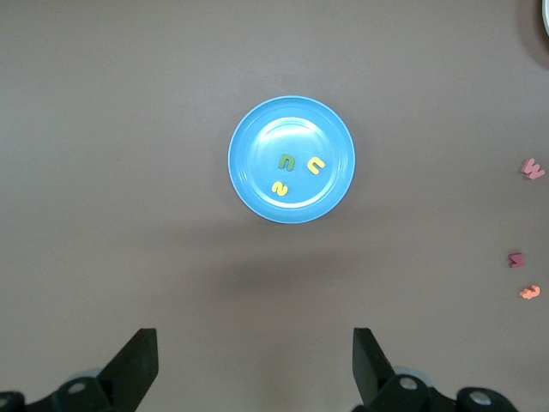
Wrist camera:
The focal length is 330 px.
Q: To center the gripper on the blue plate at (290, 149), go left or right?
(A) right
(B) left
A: A
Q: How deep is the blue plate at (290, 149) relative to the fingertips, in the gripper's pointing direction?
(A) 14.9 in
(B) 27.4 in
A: A
